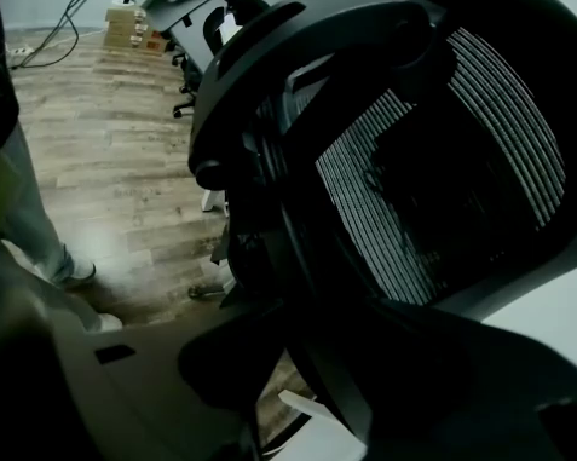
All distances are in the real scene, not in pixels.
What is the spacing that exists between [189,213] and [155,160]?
426mm

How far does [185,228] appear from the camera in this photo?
97.9cm

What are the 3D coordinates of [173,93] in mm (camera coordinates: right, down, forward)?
(-1037, -1118, 1219)

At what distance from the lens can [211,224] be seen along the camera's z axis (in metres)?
1.068

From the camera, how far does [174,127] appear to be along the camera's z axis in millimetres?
1143

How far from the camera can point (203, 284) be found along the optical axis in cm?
92.8

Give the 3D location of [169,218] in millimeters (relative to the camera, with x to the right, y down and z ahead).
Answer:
(-659, -54, 951)

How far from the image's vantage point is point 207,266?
0.972 meters

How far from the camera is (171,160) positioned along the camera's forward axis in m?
1.059

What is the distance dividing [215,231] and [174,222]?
236 millimetres

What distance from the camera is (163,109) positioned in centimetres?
113.1

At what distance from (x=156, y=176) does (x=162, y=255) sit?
18.96 inches

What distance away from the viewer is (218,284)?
0.966 m

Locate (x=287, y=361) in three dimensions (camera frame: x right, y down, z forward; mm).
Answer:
(-27, 729, 931)

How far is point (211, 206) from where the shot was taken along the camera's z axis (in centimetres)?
109.2
